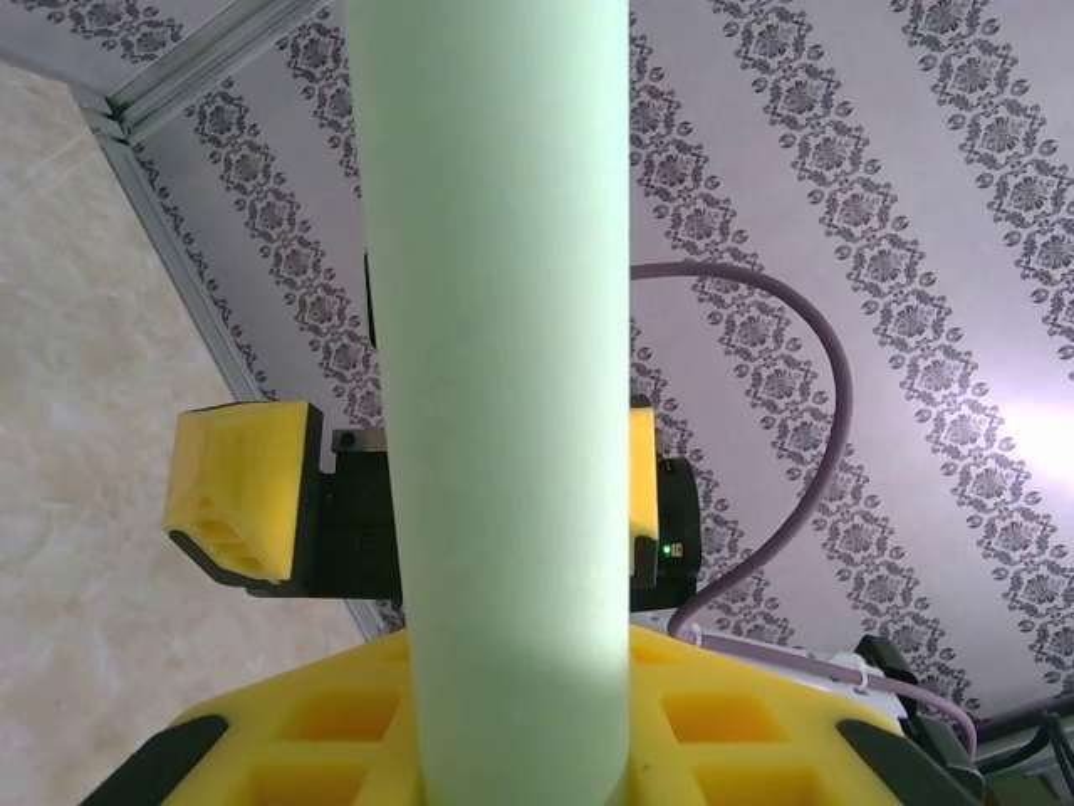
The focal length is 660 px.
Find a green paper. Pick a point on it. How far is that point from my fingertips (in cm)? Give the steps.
Where the fingertips would meet: at (531, 649), depth ≈ 9.4 cm
Green paper: at (490, 101), depth ≈ 4.6 cm
Ahead = object depth - fingertip depth = 4.6 - 9.4 = -4.8 cm
Right of the fingertips ≈ -0.3 cm
Down from the fingertips ≈ -5.6 cm
Total distance = sqrt(ahead^2 + right^2 + down^2) = sqrt((-4.8)^2 + (-0.3)^2 + (-5.6)^2) = 7.4 cm
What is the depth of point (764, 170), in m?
0.631
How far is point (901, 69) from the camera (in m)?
0.601
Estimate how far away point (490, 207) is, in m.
0.047
